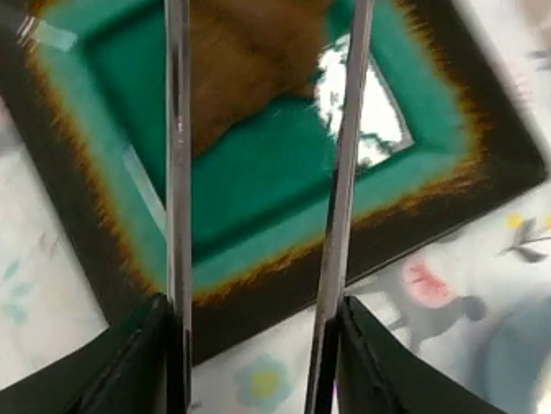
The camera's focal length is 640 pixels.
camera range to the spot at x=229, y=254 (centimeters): 30
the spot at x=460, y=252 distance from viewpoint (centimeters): 30
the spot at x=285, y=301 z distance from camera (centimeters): 28
